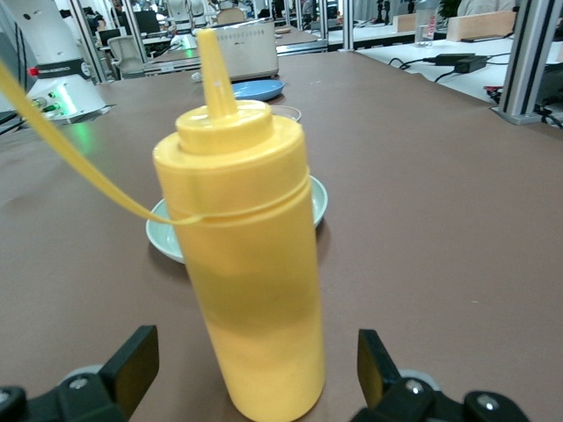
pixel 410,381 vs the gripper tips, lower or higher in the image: lower
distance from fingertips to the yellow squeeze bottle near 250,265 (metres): 0.061
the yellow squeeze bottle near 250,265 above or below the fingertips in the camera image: above
